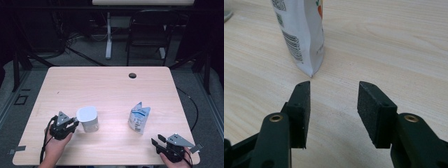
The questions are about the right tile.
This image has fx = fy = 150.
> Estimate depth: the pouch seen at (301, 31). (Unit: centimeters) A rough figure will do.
~14 cm
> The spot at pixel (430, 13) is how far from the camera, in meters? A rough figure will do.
~0.26 m
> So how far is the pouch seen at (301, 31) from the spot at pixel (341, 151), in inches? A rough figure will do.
~4 in
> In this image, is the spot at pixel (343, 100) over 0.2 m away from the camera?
nope
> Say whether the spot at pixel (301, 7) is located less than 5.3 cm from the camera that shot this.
nope
